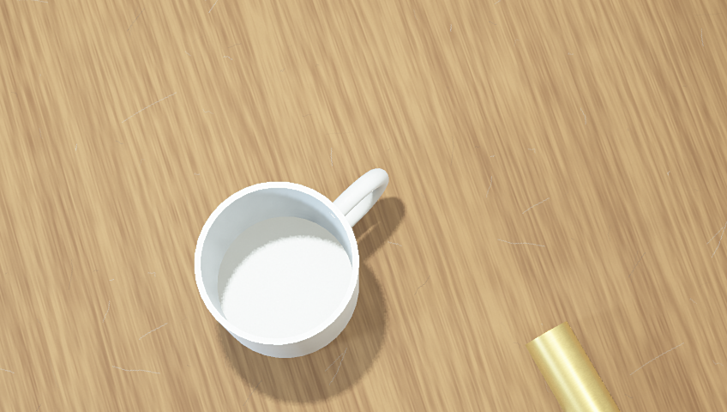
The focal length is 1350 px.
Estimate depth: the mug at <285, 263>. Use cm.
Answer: 76.7 cm
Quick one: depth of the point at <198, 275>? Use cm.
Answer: 68.3 cm
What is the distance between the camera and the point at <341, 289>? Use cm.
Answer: 76.5 cm
